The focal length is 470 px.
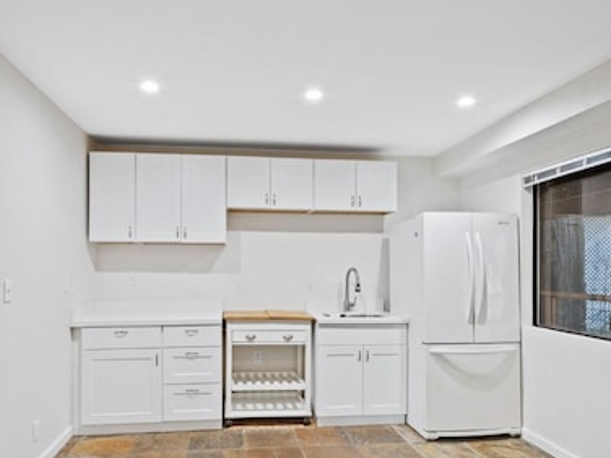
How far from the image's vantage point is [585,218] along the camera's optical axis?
332 centimetres

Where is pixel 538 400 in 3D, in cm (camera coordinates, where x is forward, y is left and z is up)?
(349, -172, -128)

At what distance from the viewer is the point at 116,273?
4.19 metres

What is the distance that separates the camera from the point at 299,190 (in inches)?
166

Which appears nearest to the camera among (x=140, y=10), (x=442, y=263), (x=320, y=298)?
(x=140, y=10)

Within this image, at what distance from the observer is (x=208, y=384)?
3.67 m

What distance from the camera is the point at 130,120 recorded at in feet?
11.8

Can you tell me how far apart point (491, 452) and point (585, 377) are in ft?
2.80

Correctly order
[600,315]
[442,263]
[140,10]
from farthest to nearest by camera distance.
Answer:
[442,263]
[600,315]
[140,10]

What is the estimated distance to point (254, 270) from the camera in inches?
174

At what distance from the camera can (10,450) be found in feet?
8.04

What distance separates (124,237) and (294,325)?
1623mm

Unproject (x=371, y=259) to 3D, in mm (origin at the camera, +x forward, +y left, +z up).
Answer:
(4626, -635, -306)

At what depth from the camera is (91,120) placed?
3593 mm

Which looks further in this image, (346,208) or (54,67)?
(346,208)

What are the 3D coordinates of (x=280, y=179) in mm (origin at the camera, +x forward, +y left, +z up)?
(4191, 229, 424)

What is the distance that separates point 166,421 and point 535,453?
275 cm

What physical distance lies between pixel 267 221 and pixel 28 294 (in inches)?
87.9

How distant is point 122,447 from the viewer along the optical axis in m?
3.27

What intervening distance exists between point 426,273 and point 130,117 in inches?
99.2

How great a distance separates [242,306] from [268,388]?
83cm

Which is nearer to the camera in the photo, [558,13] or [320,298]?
[558,13]
